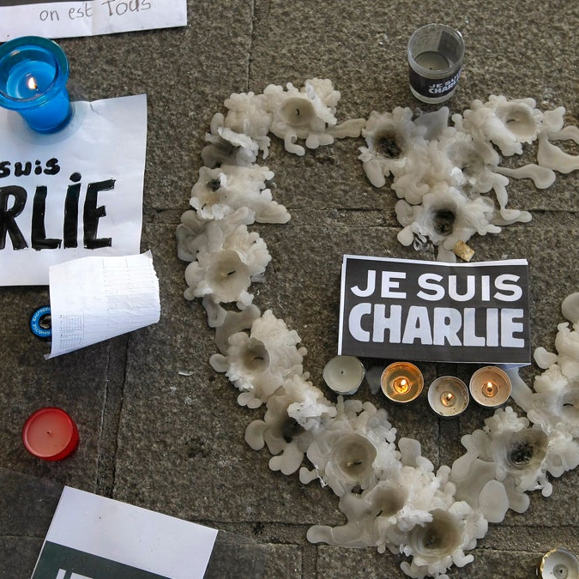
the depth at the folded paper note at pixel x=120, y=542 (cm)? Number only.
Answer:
82
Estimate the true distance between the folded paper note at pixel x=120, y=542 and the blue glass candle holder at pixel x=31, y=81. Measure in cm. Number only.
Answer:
43
